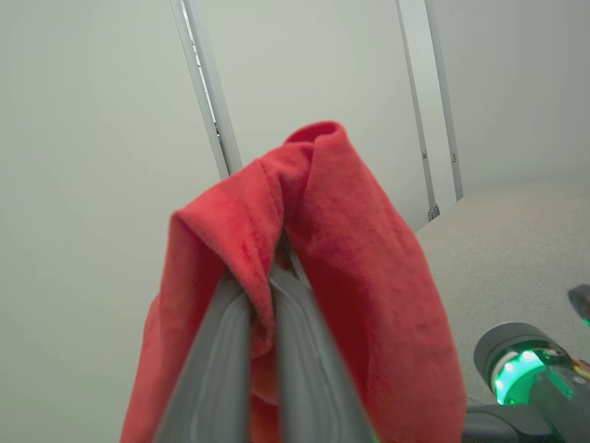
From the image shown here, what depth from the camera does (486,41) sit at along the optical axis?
103.2 cm

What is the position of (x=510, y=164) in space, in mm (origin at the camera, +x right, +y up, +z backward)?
(781, 207, -1134)

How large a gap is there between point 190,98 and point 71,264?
43.9cm

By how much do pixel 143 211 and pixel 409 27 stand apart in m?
1.22

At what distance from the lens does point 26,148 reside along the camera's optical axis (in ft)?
1.57

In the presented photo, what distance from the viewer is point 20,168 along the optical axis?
1.553 ft

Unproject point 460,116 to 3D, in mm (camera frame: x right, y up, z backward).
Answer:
(637, 405, -1191)

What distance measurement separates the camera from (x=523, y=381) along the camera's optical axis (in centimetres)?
13.9

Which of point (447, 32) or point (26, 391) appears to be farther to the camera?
point (447, 32)

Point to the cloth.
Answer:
(356, 258)

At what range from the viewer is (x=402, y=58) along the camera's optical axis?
1328 mm

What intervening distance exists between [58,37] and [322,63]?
0.74m

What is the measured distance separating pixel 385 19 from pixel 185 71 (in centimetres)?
96.2

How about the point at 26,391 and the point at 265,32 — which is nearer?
the point at 26,391

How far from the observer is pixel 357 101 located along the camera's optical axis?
112.1 centimetres

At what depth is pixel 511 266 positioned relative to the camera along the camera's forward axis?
1.845 feet

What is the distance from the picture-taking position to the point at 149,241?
0.63 m

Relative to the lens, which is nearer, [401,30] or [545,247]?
[545,247]
